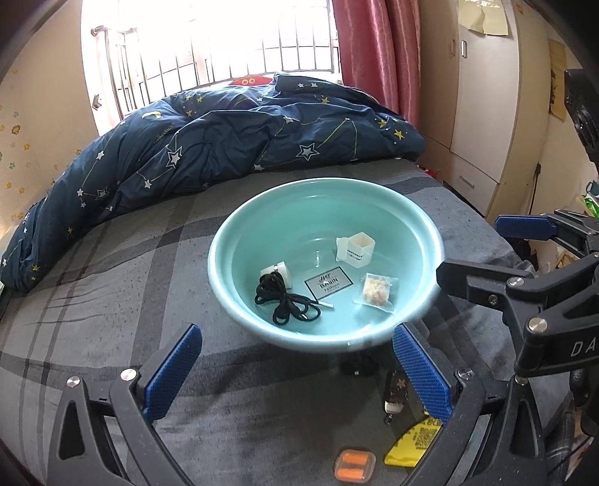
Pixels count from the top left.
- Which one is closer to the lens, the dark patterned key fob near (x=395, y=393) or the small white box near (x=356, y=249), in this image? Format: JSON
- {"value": "dark patterned key fob"}
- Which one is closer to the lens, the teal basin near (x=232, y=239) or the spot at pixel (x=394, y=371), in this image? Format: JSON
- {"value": "spot at pixel (x=394, y=371)"}
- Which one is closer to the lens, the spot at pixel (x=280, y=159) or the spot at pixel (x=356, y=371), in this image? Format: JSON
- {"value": "spot at pixel (x=356, y=371)"}
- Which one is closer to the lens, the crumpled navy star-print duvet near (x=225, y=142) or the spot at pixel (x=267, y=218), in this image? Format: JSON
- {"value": "spot at pixel (x=267, y=218)"}
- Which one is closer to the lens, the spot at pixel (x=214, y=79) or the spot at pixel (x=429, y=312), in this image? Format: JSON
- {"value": "spot at pixel (x=429, y=312)"}
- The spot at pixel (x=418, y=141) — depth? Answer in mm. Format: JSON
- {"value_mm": 560}
